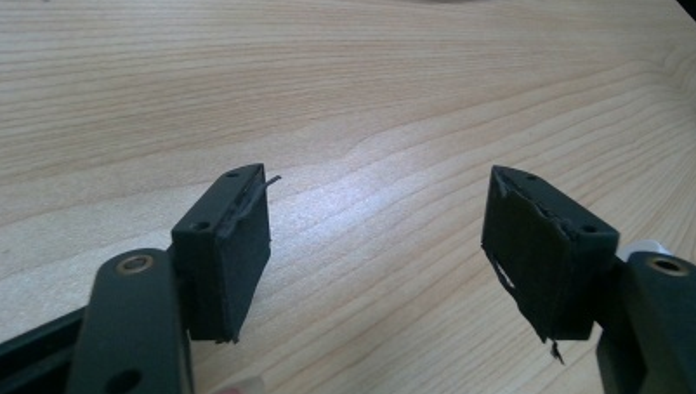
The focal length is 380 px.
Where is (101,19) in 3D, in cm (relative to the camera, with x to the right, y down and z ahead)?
(-8.7, -6.3, 13.4)

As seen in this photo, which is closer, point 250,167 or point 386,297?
point 250,167

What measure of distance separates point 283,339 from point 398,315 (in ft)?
0.13

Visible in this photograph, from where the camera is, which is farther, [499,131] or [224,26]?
[499,131]

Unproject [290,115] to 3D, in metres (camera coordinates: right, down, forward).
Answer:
(-0.022, -0.032, 0.148)

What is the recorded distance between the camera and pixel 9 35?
4.70 inches

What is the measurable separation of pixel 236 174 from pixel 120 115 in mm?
56

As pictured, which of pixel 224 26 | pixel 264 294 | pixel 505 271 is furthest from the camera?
pixel 224 26

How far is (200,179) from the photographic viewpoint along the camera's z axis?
123 millimetres

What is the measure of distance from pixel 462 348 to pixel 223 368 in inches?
3.16

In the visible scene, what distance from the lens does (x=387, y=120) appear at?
0.547 feet

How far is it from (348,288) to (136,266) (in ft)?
0.23

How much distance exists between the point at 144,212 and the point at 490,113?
16.9cm

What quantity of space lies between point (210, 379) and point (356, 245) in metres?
0.06

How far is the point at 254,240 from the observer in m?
0.09

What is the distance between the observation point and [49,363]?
6.1 cm

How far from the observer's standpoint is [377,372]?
11.7 cm

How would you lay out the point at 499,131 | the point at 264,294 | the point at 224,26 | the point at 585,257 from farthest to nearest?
the point at 499,131 → the point at 224,26 → the point at 264,294 → the point at 585,257

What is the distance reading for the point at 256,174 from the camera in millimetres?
97

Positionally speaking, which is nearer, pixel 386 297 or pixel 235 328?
pixel 235 328

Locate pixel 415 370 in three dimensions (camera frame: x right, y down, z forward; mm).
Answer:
(22, 56, 122)

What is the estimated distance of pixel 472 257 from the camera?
0.496 feet

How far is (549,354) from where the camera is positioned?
145mm
